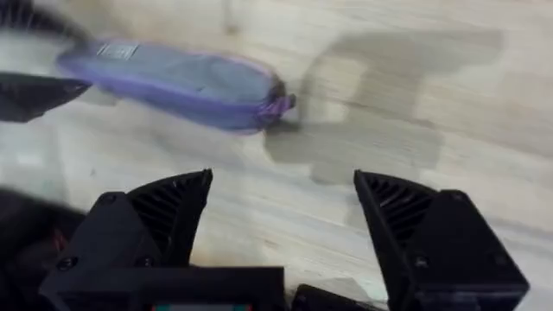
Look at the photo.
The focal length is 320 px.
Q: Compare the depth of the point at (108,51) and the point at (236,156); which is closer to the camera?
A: The point at (108,51).
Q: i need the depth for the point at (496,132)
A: 13.3 inches.
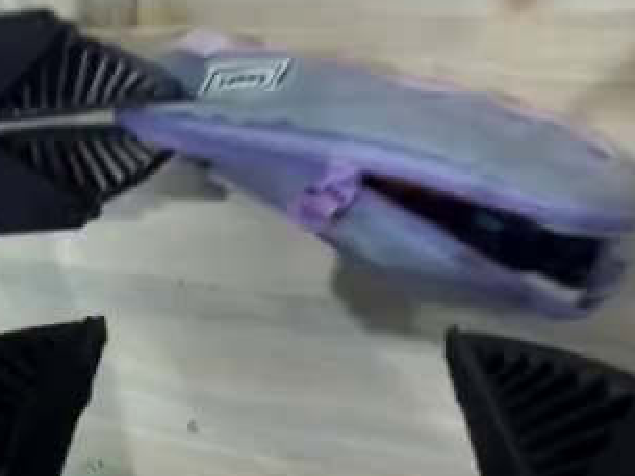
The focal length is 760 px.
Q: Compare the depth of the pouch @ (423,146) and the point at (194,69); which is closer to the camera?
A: The pouch @ (423,146).
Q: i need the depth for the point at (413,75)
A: 14.0 inches.
